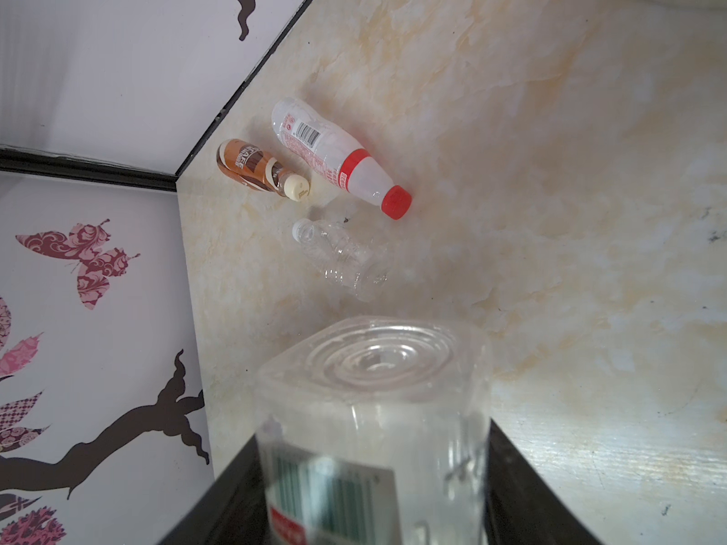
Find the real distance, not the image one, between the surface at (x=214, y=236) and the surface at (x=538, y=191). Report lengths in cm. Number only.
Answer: 59.9
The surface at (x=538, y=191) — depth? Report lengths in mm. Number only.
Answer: 240
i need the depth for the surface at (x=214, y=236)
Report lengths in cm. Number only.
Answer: 64.0
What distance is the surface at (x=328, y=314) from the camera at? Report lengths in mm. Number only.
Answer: 421
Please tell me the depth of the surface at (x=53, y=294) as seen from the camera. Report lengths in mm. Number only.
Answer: 630
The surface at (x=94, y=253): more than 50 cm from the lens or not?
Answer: Yep.
